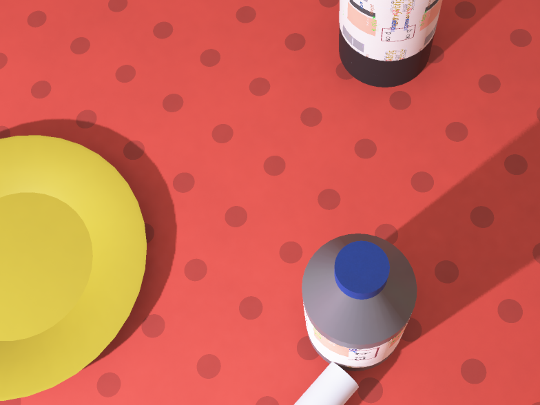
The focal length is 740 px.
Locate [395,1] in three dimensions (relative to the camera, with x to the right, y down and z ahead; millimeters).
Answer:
(84, -136, 498)

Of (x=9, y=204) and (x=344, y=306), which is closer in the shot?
(x=344, y=306)

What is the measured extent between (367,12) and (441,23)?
5.11 inches

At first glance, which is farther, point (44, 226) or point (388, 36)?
point (44, 226)

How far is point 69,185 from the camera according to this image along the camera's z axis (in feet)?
1.912

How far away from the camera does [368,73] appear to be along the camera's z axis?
1.936ft

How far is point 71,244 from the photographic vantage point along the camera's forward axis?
22.41 inches

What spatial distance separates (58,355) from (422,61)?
1.174ft

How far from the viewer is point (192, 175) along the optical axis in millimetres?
588

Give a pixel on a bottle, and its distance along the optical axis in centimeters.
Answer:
(357, 300), 41.3 centimeters

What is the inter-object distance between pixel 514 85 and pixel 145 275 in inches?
12.98

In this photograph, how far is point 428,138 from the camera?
584mm

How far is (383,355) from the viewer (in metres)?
0.488

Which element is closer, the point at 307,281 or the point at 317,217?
the point at 307,281

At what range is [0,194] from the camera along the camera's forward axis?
589mm

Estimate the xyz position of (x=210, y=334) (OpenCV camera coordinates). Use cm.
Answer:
(-4.4, 9.7, 54.0)

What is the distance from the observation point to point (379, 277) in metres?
0.399

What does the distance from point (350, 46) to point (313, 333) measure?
0.231m
